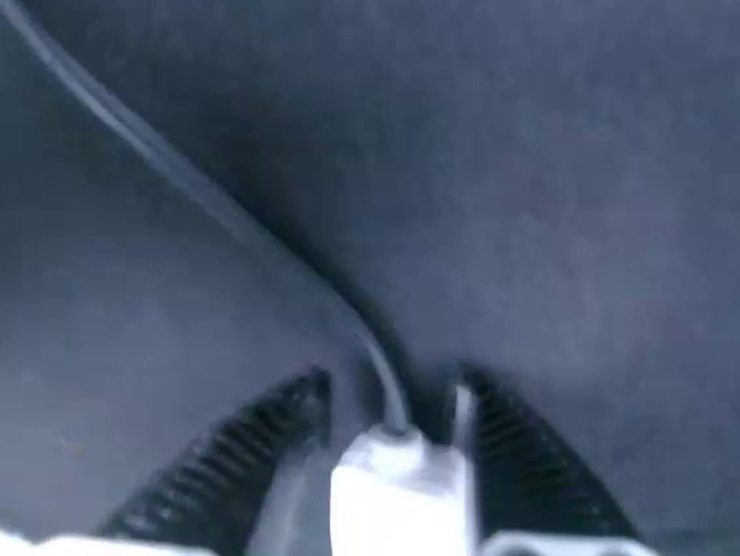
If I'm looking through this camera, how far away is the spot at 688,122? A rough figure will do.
about 8 cm

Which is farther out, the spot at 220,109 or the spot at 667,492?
the spot at 667,492

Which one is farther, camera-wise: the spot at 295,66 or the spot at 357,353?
the spot at 357,353

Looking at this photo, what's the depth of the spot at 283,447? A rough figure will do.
about 10 cm

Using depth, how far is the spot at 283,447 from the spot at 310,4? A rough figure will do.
about 7 cm

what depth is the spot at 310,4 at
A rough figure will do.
about 8 cm

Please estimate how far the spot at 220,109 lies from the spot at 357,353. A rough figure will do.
about 6 cm

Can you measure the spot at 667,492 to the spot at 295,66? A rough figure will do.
about 12 cm

